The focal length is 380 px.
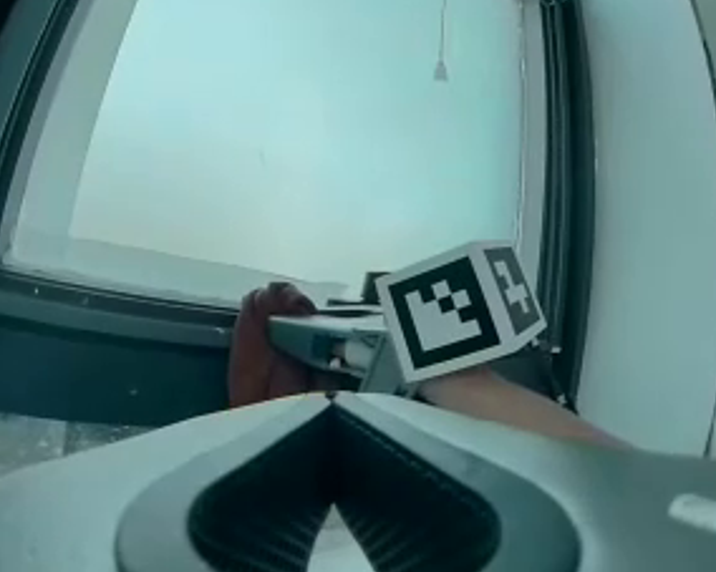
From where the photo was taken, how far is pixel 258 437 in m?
0.089

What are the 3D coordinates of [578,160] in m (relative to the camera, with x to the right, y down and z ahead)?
(0.431, -0.229, 0.662)

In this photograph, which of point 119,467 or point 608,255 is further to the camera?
point 608,255

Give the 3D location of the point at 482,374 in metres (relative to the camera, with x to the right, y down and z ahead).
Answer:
(0.073, 0.053, 0.223)

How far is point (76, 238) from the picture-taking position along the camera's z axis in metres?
0.291

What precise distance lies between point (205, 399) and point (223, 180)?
217mm

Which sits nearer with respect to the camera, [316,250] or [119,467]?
[119,467]

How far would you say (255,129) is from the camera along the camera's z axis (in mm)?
382

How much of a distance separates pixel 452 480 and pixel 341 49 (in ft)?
1.640

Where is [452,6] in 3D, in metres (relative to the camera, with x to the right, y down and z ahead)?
(0.180, -0.485, 0.555)

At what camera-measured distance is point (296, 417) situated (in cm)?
10.0

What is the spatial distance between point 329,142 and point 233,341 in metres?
0.270

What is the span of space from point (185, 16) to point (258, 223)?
0.243 metres

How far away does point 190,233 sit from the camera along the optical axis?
356 millimetres

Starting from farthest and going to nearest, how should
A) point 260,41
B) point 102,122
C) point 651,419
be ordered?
point 651,419, point 260,41, point 102,122

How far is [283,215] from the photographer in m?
0.415

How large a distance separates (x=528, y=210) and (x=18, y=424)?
2.609 feet

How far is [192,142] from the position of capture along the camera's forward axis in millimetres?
343

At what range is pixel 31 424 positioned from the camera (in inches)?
9.71

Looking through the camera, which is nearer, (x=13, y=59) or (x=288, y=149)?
(x=13, y=59)

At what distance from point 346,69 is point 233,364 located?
15.13 inches

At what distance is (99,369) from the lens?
25.6 centimetres

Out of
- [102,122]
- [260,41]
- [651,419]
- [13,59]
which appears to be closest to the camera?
[13,59]
